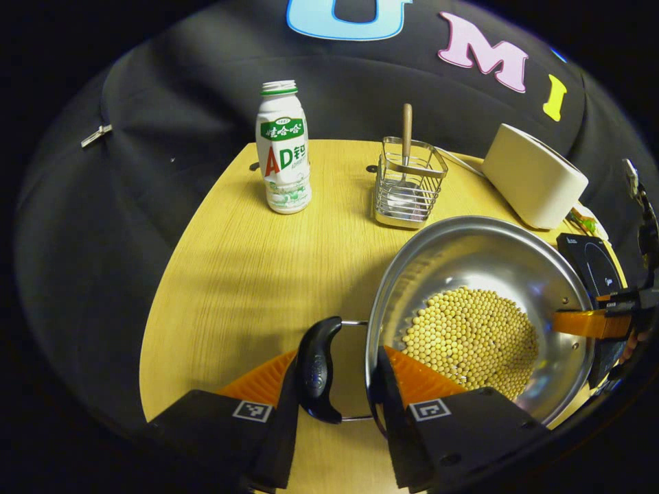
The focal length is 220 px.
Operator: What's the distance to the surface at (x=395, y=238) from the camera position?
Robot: That's 0.276 m.
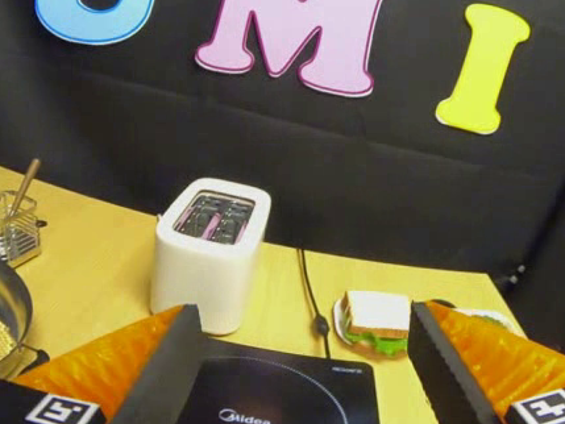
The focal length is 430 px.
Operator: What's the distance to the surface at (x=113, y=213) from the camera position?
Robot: That's 0.841 m.
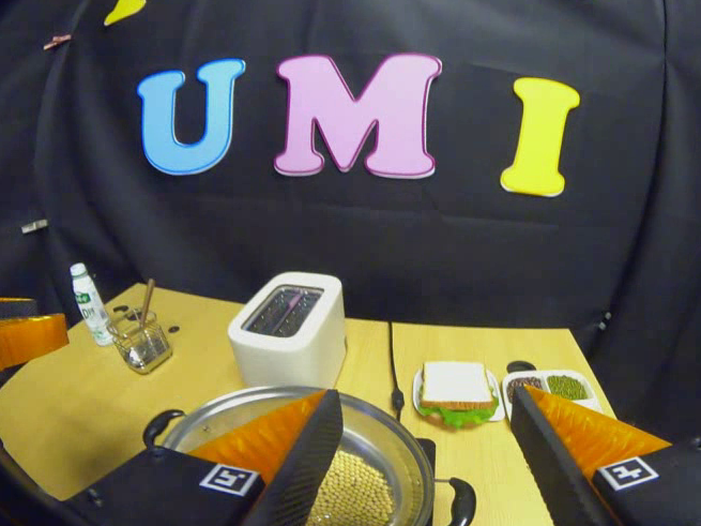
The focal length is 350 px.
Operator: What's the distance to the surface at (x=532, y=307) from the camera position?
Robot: That's 0.833 m.
